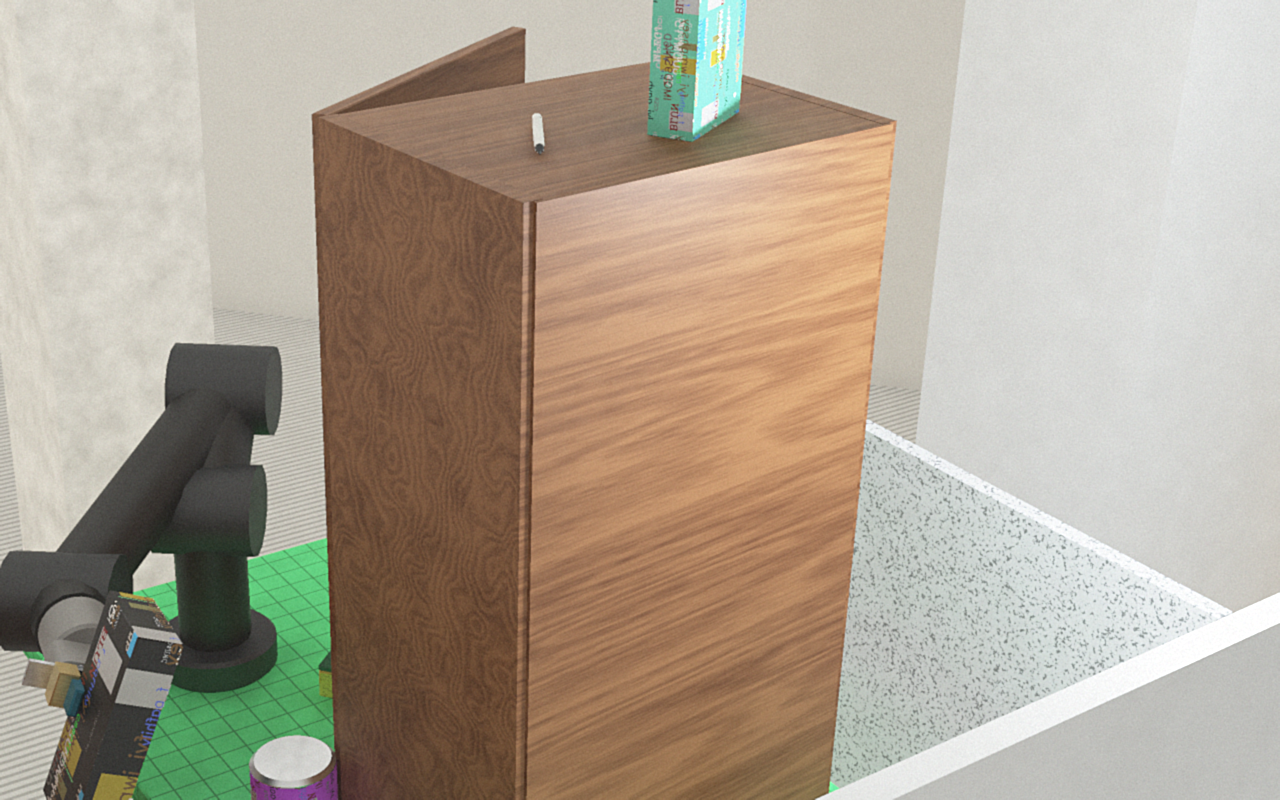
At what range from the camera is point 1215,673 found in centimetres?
98.9

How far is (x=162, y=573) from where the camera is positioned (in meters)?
3.411

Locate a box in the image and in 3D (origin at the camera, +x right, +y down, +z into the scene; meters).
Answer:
(116, 702), at (-0.406, 0.235, 1.391)

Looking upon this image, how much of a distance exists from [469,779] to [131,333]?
78.98 inches

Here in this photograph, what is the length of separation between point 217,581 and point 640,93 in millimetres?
710

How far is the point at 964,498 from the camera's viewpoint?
1816mm

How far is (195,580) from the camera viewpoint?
1798 millimetres

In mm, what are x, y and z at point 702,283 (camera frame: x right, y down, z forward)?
(45, -84, 1288)

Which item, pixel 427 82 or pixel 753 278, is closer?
pixel 753 278

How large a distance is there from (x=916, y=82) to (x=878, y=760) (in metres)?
2.793

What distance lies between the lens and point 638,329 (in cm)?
126.0

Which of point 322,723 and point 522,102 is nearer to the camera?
point 522,102

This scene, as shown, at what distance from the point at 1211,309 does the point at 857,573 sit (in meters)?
0.669

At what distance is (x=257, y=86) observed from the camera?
487.0cm

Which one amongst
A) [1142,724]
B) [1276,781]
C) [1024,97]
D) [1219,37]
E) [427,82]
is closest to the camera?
[1142,724]

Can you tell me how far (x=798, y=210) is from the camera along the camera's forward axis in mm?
1330

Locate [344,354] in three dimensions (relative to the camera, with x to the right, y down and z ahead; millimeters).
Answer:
(-227, -35, 1378)

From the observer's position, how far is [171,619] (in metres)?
1.885
